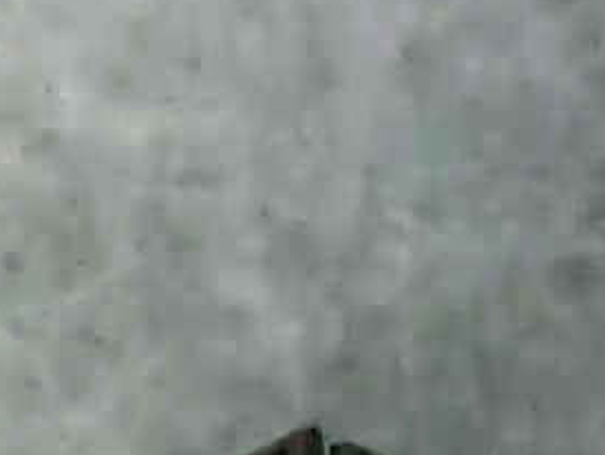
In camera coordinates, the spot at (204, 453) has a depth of 13.1 cm.
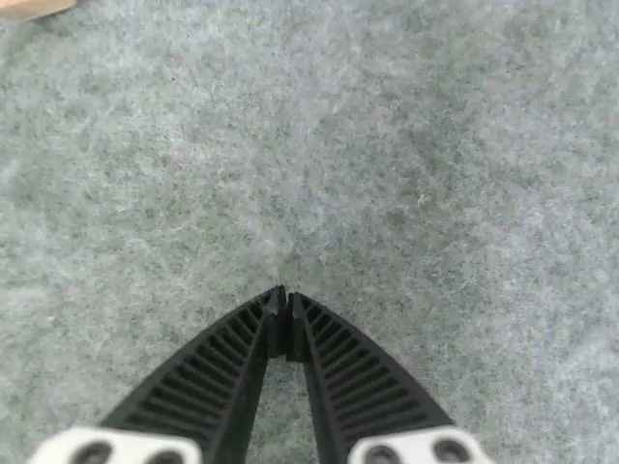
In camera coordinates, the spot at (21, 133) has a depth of 13.3 cm.
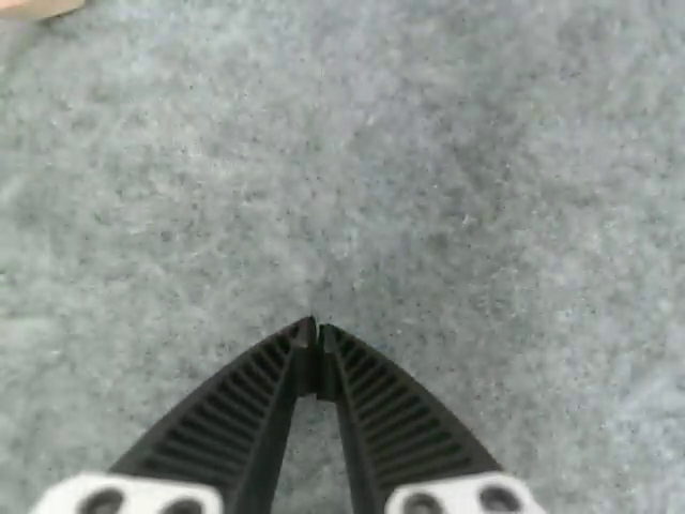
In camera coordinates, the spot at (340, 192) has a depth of 13.7 cm.
